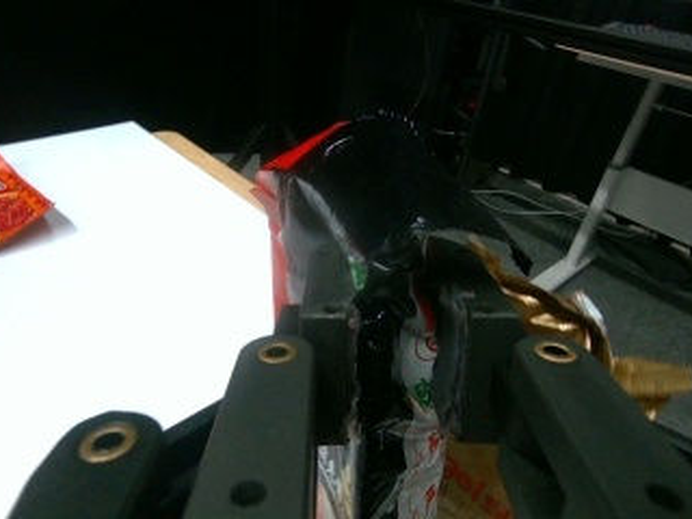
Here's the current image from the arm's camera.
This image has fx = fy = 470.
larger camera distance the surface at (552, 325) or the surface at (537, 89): The surface at (537, 89).
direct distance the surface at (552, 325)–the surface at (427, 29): 139 cm.
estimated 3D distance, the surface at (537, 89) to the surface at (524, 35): 114 cm.
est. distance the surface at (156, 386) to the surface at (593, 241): 180 cm.
